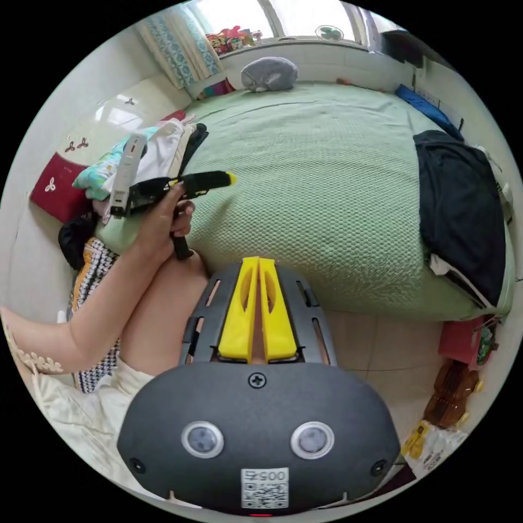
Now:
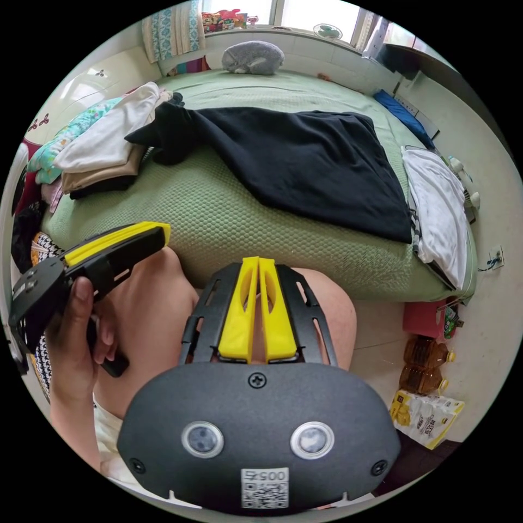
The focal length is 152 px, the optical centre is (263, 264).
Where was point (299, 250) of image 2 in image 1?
[285, 260]
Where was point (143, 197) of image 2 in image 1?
hidden
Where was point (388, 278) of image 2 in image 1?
[390, 291]
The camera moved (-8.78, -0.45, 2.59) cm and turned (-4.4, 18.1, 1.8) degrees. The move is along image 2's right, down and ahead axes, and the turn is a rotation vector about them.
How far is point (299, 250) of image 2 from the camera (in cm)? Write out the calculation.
Same point in image 1: (285, 260)
Lens distortion: small
Without the rotation = (285, 260) rotated by (4.4, -18.1, -1.8) degrees = (236, 248)
Parallax in x = 236 - 299 = -63 px
Pixels from centre = 236 - 263 = -27 px
Depth = (focal length * move right - pixels from centre * move ahead) / parallax = (152 * (-8.78) - (-27) * 2.59) / (-63) = (-1334.56 - (-69.93)) / (-63) = -1264.63 / (-63) = 20.1 cm
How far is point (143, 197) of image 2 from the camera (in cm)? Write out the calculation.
Same point in image 1: hidden, so can't triangulate
Depth ≈ 20.8 cm
